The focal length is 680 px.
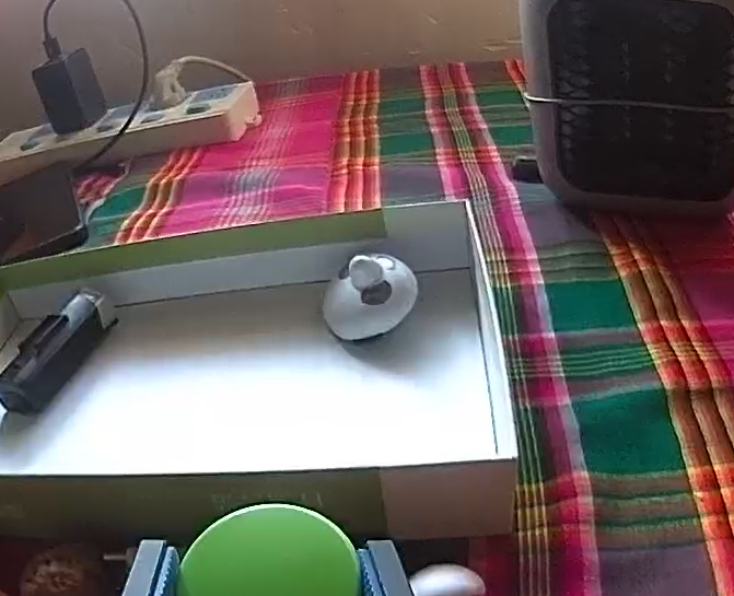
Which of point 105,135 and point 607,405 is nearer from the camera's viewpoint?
point 607,405

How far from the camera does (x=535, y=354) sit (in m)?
0.258

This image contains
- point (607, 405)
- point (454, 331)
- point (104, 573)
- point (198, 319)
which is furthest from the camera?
point (198, 319)

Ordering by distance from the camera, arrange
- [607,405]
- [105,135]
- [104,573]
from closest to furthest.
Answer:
1. [104,573]
2. [607,405]
3. [105,135]

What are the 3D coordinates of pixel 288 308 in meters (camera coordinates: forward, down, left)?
(0.300, 0.005, 0.035)

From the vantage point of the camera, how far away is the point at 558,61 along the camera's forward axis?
29.8 cm

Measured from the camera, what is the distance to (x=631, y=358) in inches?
9.78

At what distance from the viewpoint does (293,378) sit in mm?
262

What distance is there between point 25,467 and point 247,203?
0.216 metres

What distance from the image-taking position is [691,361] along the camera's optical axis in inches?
9.45

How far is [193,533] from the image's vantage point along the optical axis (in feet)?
0.639

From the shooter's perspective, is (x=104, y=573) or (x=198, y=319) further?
(x=198, y=319)

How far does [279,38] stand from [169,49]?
4.45 inches

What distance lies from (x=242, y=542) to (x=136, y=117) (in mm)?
482

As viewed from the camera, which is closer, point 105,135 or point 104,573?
point 104,573

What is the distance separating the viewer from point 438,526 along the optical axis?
187 mm

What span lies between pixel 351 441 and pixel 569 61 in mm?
202

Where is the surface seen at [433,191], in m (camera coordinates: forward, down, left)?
(0.379, -0.060, -0.039)

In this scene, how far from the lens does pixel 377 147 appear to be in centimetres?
44.8

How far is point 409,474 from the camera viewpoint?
175mm

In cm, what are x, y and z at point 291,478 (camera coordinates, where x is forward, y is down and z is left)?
(17.8, 4.9, 2.0)

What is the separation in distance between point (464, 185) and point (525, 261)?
8.3 cm

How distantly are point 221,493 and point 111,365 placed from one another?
129 millimetres
